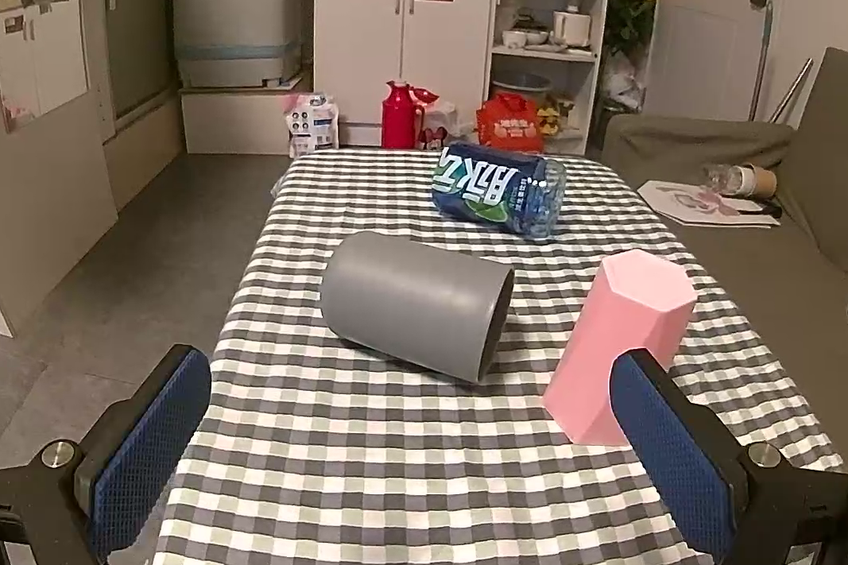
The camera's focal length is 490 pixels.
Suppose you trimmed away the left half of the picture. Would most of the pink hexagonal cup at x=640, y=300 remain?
yes
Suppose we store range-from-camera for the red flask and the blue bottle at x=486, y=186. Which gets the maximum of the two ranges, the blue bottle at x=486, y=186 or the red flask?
the red flask
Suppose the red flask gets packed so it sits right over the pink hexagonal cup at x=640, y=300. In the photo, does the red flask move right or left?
right
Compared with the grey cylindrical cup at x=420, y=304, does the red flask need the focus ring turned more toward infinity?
yes
